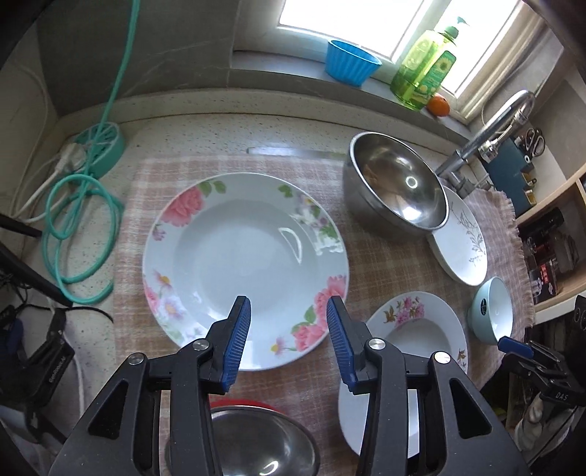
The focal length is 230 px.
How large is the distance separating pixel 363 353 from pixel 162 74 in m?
0.423

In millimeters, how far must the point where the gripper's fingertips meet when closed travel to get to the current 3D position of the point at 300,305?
68

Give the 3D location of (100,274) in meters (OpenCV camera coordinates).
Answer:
(-0.217, 0.036, 0.191)

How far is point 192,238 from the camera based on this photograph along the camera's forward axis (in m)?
0.196

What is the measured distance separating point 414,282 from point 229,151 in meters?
0.316

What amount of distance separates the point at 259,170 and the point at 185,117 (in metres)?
0.200

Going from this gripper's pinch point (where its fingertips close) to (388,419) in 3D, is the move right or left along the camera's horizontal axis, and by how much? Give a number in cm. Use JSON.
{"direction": "right", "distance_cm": 2.7}

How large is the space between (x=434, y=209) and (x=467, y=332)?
8.23 inches

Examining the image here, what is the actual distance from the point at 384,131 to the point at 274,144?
0.916 ft

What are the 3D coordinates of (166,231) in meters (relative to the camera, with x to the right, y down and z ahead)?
(-0.107, -0.010, 0.177)

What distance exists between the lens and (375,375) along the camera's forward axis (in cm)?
6.5

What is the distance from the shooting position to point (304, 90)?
338mm

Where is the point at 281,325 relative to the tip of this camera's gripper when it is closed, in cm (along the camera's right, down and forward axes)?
(-0.6, 3.5, 5.2)

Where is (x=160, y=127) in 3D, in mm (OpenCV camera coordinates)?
(-216, -194, 296)

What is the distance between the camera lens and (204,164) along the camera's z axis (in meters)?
0.248

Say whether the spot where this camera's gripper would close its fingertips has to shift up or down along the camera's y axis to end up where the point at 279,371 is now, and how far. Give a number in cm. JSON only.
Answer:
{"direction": "down", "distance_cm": 8.2}

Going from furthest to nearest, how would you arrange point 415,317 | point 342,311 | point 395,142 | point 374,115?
point 374,115
point 395,142
point 415,317
point 342,311

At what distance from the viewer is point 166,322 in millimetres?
144

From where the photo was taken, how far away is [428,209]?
0.811 ft

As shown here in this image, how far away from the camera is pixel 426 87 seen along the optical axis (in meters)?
0.336

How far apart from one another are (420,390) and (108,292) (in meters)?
0.277

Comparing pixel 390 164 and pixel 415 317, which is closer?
pixel 415 317

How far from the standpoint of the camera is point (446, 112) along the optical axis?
0.406 meters

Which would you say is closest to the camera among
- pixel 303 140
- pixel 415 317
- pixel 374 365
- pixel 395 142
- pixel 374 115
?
pixel 374 365

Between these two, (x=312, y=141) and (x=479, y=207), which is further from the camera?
(x=479, y=207)

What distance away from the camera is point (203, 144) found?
0.988 feet

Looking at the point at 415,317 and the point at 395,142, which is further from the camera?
the point at 395,142
